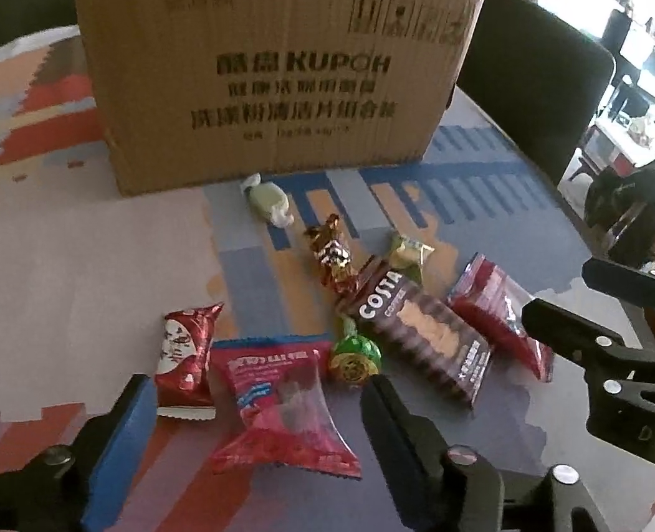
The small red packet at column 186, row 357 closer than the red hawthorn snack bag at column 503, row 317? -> Yep.
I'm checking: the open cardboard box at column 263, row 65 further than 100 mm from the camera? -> Yep.
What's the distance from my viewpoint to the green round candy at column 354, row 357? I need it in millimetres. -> Roughly 167 mm from the viewpoint.
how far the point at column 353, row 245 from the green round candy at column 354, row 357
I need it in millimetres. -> About 87 mm.
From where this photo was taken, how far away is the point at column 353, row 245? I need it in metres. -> Its depth is about 0.236 m.
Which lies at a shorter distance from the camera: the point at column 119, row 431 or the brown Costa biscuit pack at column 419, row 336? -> Should be the point at column 119, row 431.
